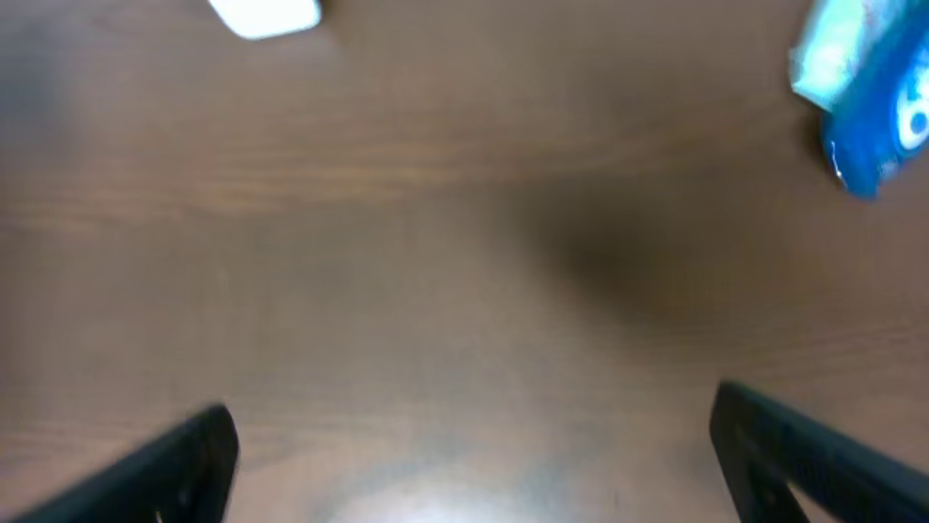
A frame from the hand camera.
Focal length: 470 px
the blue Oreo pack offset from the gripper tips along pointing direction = 21.4 cm
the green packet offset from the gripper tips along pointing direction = 27.7 cm
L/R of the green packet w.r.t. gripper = Right
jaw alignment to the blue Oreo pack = Right: 24.4 cm, up: 2.9 cm
